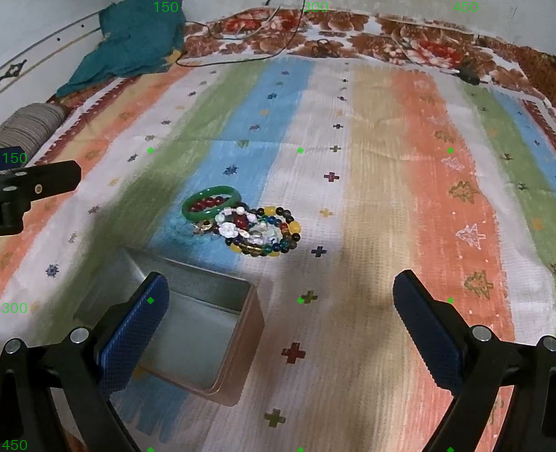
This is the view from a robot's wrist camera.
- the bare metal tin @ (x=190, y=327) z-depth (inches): 10.0
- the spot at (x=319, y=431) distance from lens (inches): 7.1
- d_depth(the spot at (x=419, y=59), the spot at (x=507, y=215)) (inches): 13.0
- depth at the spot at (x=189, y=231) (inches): 13.2
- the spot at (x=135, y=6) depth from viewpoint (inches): 31.3
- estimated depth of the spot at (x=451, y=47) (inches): 24.7
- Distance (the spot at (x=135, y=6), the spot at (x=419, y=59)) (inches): 43.7
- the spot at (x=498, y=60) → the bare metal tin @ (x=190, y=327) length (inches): 41.4
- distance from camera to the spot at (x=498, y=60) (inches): 22.7
